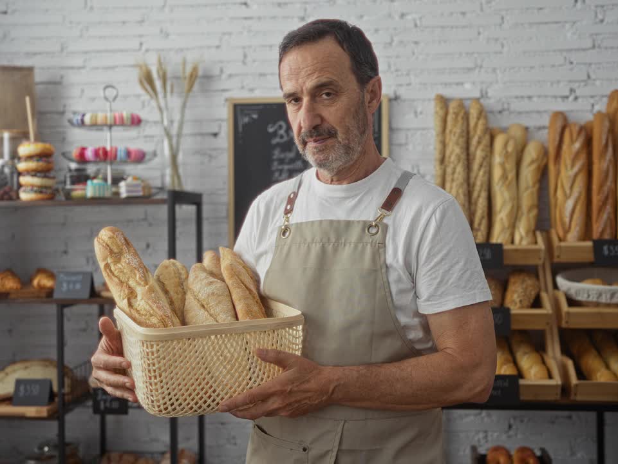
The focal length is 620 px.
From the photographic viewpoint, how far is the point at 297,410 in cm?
129

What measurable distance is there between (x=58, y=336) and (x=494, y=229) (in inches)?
80.9

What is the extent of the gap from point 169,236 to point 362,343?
1532mm

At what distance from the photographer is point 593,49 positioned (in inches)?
119

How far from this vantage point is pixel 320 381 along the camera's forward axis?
1267mm

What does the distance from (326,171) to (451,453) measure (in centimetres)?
216

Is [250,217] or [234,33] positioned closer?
[250,217]

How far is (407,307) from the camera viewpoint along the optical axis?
4.68 feet

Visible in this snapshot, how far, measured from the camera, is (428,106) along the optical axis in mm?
3130

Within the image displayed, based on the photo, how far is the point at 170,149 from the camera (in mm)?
3113

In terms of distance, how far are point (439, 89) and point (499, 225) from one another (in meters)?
0.76

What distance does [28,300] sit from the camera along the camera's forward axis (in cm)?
288

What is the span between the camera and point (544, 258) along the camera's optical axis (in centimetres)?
280

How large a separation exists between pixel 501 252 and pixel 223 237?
1.39 metres

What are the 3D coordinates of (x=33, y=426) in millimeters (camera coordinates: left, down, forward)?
(1488, 1051, 3345)

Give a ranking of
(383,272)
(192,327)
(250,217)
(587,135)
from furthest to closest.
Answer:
(587,135)
(250,217)
(383,272)
(192,327)

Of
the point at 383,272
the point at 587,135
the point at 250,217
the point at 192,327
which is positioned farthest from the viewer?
the point at 587,135

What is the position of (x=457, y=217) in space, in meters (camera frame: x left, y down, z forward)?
(-0.33, -0.03, 1.42)

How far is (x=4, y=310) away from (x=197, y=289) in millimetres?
2461

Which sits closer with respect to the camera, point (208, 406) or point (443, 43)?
point (208, 406)

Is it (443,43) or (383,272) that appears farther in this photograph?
(443,43)

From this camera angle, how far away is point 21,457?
3315mm

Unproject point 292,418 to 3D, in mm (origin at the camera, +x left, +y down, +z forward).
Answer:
(38, 432, 1449)
